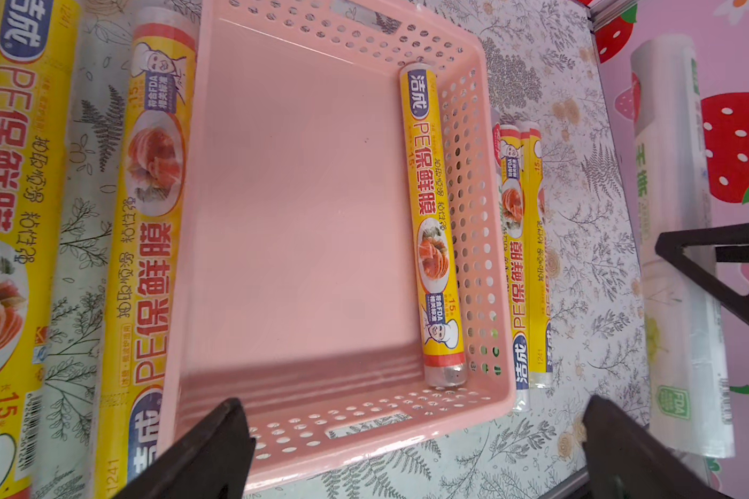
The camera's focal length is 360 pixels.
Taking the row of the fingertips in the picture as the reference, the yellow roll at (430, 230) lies above it.
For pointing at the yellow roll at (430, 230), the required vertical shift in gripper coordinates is down.
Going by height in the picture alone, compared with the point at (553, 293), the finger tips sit lower.
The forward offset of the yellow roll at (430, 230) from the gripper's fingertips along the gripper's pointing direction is 238 millimetres.
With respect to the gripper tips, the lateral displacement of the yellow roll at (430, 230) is 7 millimetres to the right.
